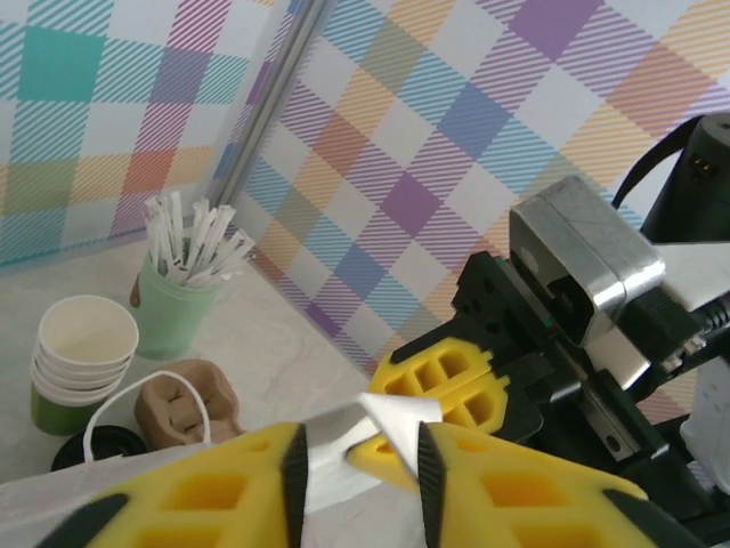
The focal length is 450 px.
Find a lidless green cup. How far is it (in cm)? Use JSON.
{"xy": [168, 311], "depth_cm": 59.2}
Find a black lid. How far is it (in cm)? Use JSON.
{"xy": [110, 440], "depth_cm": 49.7}
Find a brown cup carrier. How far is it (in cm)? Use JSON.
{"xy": [165, 410], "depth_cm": 51.9}
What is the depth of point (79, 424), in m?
0.50
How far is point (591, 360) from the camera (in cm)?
17.6
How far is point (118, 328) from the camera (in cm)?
46.7
